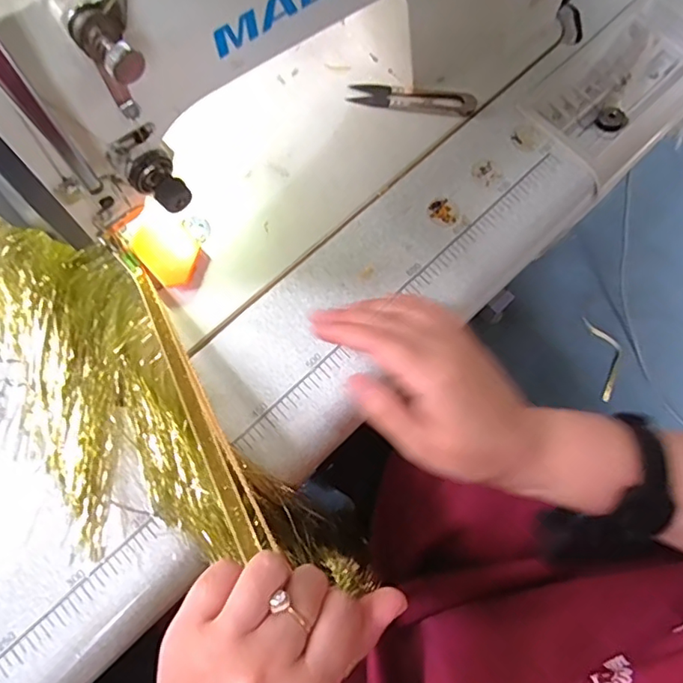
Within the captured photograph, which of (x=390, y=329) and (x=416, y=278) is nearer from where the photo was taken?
(x=390, y=329)

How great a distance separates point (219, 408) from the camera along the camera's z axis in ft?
1.229

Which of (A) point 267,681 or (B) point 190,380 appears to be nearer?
(A) point 267,681

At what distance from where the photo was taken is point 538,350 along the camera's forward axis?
108.1 cm

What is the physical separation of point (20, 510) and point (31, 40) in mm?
277

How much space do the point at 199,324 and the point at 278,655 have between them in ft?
0.762

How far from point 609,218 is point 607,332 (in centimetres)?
23.5

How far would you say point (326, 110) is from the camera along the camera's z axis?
44.9cm

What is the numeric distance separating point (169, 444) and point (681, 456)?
0.317 m

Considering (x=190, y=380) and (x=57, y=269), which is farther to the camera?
(x=57, y=269)

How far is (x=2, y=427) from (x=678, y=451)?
1.404 ft

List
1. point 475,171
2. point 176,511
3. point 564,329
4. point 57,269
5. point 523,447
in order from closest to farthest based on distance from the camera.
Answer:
point 523,447 → point 176,511 → point 57,269 → point 475,171 → point 564,329

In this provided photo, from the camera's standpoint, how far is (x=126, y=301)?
39.2cm

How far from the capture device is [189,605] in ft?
0.789

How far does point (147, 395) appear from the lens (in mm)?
370

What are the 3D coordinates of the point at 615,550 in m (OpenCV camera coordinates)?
(0.198, 0.151, 0.398)

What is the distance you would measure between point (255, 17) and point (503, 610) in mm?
421

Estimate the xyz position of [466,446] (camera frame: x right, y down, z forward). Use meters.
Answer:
(0.070, 0.059, 0.311)

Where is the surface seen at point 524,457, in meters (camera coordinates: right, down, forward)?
(0.104, 0.066, 0.313)

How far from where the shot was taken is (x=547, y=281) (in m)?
1.138

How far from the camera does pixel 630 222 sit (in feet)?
3.708

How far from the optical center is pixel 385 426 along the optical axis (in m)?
0.315

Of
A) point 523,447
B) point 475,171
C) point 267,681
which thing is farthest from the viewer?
point 475,171
